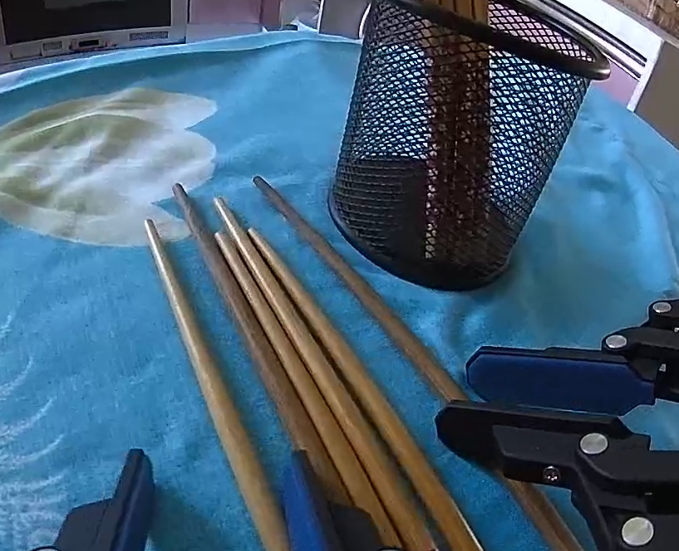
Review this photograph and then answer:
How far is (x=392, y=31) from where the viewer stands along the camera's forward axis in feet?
0.48

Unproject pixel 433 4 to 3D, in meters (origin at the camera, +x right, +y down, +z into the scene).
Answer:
(0.030, -0.075, 0.127)

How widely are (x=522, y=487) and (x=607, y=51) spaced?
0.71 metres

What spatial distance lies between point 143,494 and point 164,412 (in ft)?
0.12

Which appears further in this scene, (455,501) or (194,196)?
(194,196)

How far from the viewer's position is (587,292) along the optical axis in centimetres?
21.2

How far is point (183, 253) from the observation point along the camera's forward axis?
0.17 meters

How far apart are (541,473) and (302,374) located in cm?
7.3

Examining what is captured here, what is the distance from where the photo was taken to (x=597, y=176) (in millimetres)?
303

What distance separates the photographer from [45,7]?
5.652 feet

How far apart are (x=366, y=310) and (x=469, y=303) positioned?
43 mm

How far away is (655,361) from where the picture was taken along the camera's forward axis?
0.13 m

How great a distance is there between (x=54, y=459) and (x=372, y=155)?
141 mm

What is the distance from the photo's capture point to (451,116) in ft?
0.50

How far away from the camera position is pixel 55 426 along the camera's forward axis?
117mm

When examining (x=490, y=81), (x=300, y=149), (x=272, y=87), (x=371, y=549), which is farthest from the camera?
(x=272, y=87)

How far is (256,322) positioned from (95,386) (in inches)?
2.07

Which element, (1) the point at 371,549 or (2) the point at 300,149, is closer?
(1) the point at 371,549

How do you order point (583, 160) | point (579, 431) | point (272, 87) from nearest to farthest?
point (579, 431), point (272, 87), point (583, 160)

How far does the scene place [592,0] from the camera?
60.8 centimetres

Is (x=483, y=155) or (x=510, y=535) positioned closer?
(x=510, y=535)

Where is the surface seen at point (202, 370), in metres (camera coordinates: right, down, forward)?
(-0.039, 0.027, 0.140)

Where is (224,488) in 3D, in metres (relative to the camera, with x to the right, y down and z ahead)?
(-0.028, 0.054, 0.119)
